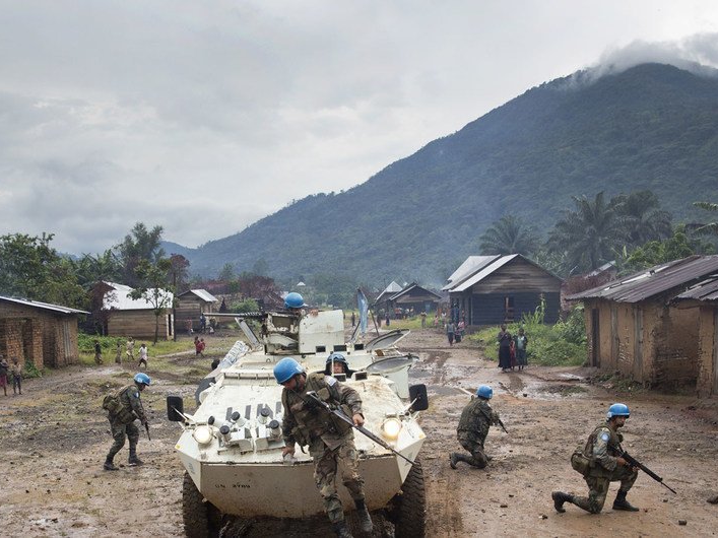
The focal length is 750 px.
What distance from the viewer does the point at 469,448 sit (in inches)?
412

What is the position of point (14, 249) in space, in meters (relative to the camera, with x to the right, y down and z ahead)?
(-19.13, -1.10, 40.04)

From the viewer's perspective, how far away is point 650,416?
48.6 ft

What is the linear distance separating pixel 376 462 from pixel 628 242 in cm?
5508

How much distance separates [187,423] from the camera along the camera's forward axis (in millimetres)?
7026

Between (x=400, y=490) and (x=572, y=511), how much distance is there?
2610 millimetres

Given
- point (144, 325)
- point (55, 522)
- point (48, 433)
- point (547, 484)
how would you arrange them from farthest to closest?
point (144, 325), point (48, 433), point (547, 484), point (55, 522)

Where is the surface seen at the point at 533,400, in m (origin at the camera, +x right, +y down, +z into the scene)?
(4.05, 3.07, 17.80)

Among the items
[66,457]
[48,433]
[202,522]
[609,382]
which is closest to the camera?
[202,522]

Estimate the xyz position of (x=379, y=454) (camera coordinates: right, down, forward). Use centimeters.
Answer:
(16, 154, 622)

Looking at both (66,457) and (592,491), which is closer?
(592,491)

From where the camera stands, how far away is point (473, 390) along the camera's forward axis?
1986 centimetres

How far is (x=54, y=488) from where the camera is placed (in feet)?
31.1

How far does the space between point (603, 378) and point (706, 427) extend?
274 inches

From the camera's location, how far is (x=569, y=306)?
141 feet

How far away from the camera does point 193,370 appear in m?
26.2

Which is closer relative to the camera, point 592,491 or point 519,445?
point 592,491

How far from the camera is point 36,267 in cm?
3932

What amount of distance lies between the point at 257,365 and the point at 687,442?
7.36m

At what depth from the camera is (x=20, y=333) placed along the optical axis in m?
22.9

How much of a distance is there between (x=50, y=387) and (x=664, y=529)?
18.3 metres

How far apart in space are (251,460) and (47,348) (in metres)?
22.1

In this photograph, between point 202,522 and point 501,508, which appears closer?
point 202,522
